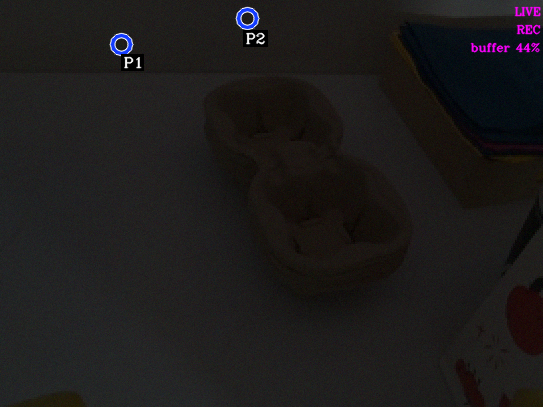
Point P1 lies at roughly 57.0 centimeters from the camera.
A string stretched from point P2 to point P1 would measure 14.2 centimeters.
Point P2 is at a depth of 57.1 centimeters.
